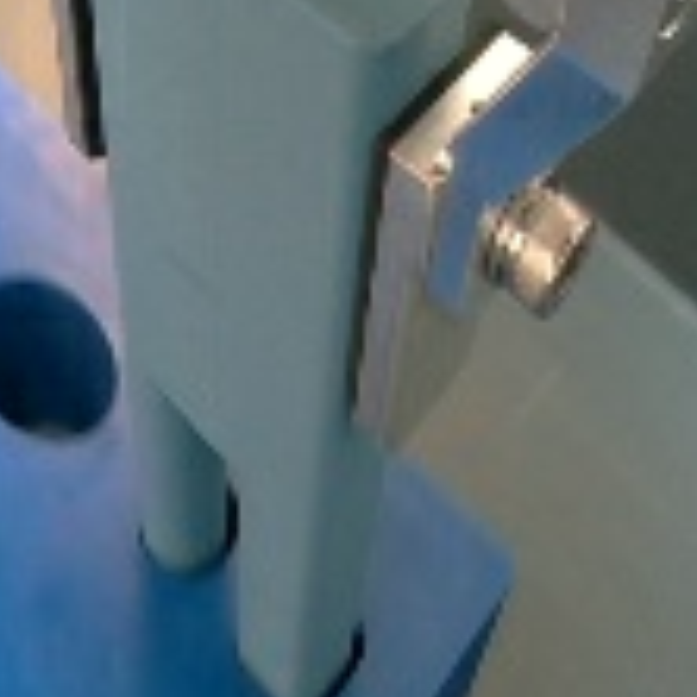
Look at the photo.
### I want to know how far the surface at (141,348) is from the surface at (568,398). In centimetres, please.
17.3 cm

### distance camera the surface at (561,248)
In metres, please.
0.111 m

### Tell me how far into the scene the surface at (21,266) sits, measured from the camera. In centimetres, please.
24.5 cm

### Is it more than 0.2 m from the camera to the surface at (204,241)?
No

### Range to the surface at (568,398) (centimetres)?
30.7 cm

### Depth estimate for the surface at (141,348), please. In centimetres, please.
16.7 cm

